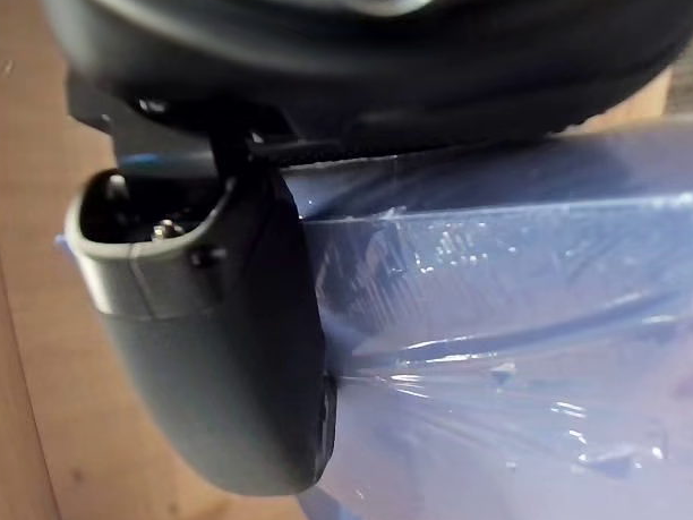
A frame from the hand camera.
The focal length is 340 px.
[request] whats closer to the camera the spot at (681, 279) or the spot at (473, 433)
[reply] the spot at (681, 279)
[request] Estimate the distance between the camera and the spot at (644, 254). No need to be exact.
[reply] approximately 6 centimetres
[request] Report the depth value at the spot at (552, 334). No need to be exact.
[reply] approximately 7 centimetres
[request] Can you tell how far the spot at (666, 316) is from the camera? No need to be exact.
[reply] approximately 6 centimetres
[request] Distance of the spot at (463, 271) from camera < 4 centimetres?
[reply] no
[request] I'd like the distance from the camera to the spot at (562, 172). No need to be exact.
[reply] approximately 6 centimetres
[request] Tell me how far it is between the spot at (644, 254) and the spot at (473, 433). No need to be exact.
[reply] approximately 7 centimetres
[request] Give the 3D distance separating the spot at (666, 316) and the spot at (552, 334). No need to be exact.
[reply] approximately 2 centimetres
